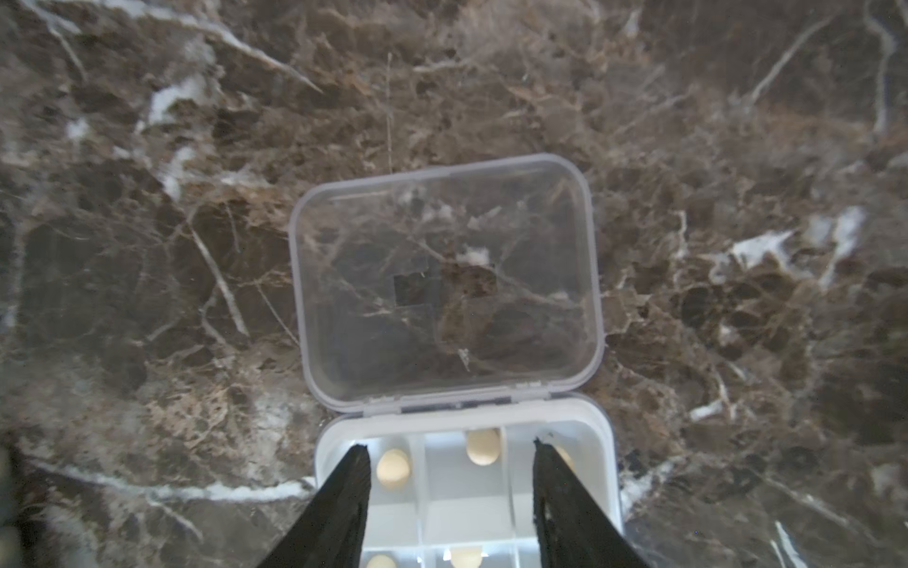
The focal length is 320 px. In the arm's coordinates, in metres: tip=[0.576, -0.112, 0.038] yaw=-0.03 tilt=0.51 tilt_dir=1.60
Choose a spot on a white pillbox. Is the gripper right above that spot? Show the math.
White pillbox: at (466, 491)
Where the gripper would land: (451, 439)
Offset right in the image ≈ 0.005 m
Offset up in the image ≈ -0.018 m
Image right, in the arm's axes = (cos(yaw), sin(yaw)) = (cos(-0.03), sin(-0.03)) = (1.000, -0.030)
Image up, in the arm's axes = (-sin(yaw), cos(yaw)) = (0.030, 1.000)
Move = offset right × image right + offset up × image up = 0.005 × (1.000, -0.030) + (-0.018) × (0.030, 1.000) = (0.004, -0.018) m
Target = tip + move = (0.576, -0.112) + (0.004, -0.018) = (0.580, -0.130) m
Length of the move = √(0.004² + (-0.018)²) = 0.018 m
Lined up (within 0.02 m)? 0.018 < 0.02, so yes
